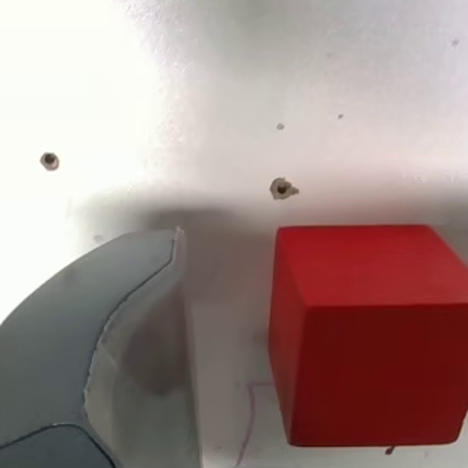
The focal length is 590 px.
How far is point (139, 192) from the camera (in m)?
0.148
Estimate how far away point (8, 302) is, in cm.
16.4
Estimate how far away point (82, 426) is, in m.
0.074
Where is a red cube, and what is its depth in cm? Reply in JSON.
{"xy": [384, 319], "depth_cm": 11.9}
